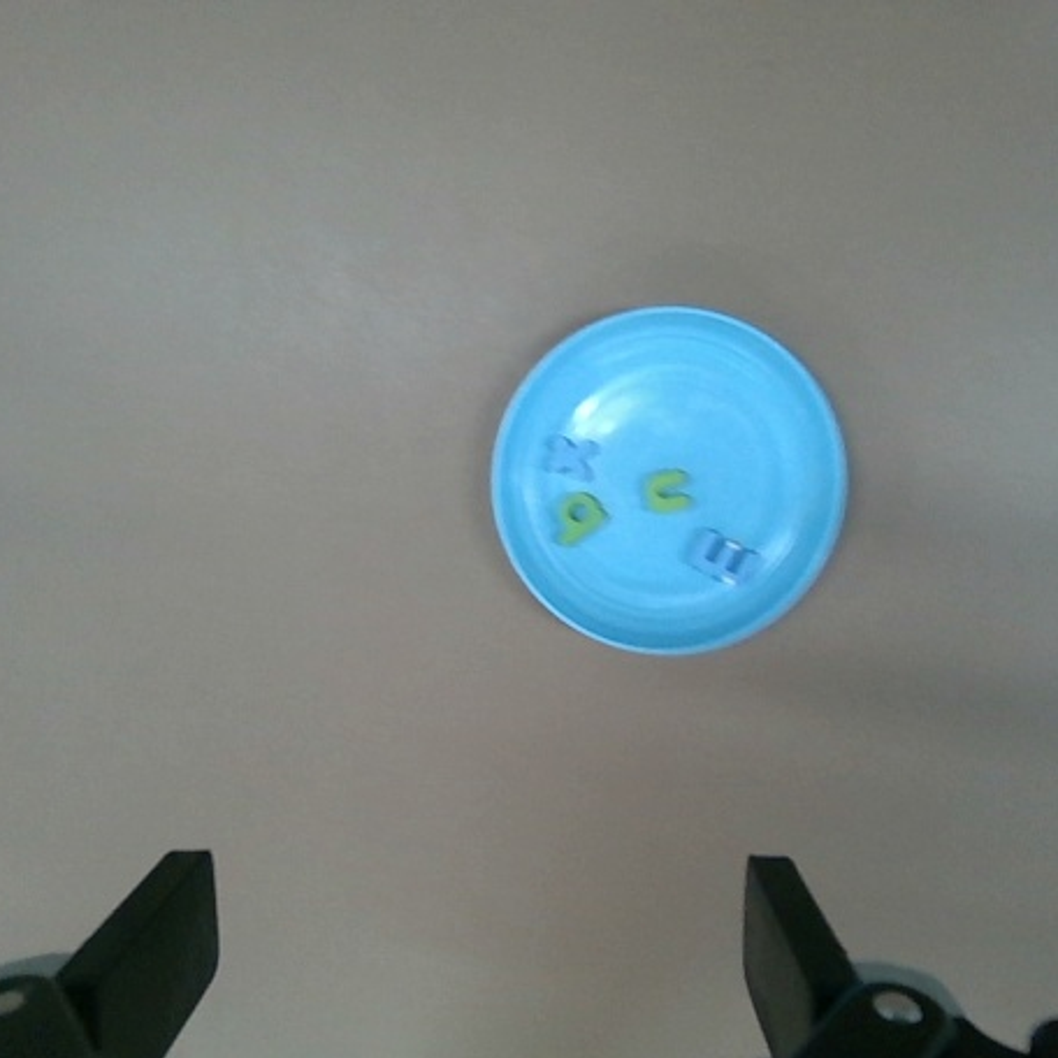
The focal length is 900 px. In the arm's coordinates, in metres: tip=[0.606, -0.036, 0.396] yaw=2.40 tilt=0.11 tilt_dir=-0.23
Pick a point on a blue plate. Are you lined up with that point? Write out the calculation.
Blue plate: pixel (692, 386)
Going straight down, the gripper lands at: (582, 576)
Error right in the picture ≈ 0.065 m
Error up in the picture ≈ 0.114 m
Picture right, in the arm's axes = (cos(yaw), sin(yaw)) = (cos(2.40), sin(2.40)) = (-0.737, 0.675)
Picture up, in the arm's axes = (-sin(yaw), cos(yaw)) = (-0.675, -0.737)
Move = error right × picture right + error up × picture up = 0.065 × (-0.737, 0.675) + 0.114 × (-0.675, -0.737) = (-0.125, -0.040) m
Goal = tip + move = (0.606, -0.036) + (-0.125, -0.040) = (0.481, -0.076) m
Length of the move = √((-0.125)² + (-0.040)²) = 0.131 m
Lined up (within 0.02 m)? 0.131 ≥ 0.02, so no
